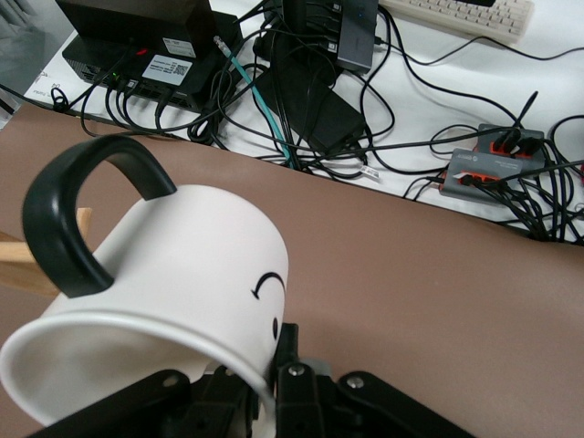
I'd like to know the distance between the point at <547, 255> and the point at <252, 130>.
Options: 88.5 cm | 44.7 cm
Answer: 44.7 cm
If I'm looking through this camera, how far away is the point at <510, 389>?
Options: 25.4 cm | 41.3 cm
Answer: 41.3 cm
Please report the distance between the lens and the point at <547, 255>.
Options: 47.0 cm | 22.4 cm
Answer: 47.0 cm
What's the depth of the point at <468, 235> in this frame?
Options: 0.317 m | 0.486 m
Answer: 0.486 m
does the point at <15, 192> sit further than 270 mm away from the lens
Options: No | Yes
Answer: Yes
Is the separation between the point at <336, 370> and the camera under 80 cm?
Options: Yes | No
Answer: Yes
